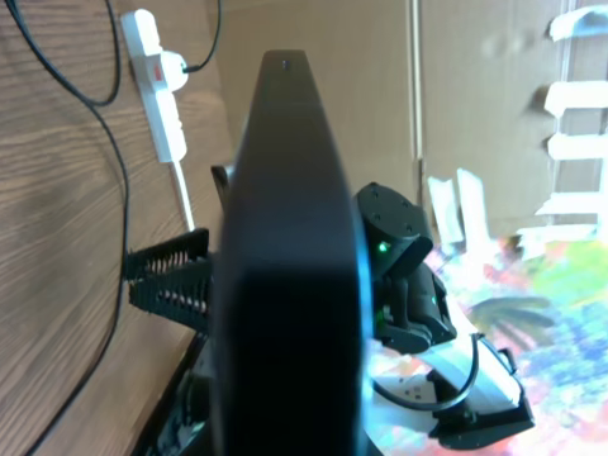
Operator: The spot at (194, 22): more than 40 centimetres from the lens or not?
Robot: yes
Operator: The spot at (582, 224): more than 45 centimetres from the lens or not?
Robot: yes
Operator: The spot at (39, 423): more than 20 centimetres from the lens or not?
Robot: yes
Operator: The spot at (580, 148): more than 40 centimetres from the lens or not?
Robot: yes
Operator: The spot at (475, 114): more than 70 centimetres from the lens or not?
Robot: yes
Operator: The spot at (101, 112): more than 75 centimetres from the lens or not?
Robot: no
